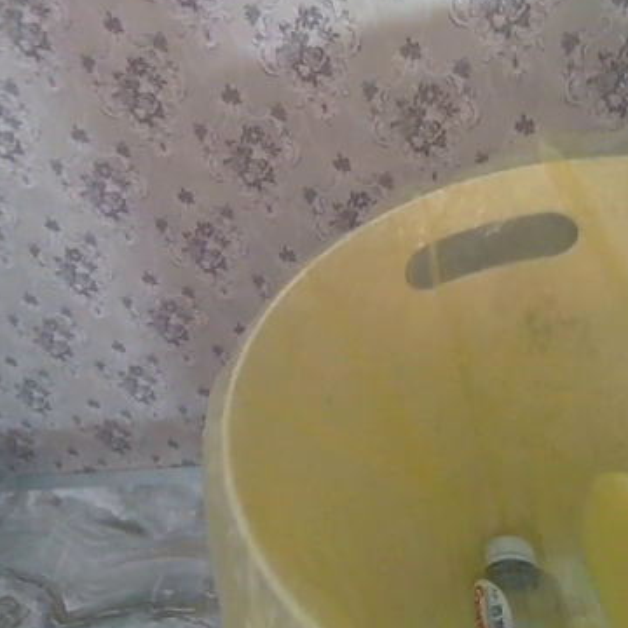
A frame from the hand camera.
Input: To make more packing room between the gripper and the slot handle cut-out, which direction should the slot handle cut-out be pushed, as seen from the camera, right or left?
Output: right
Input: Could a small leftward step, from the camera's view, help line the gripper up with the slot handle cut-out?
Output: no
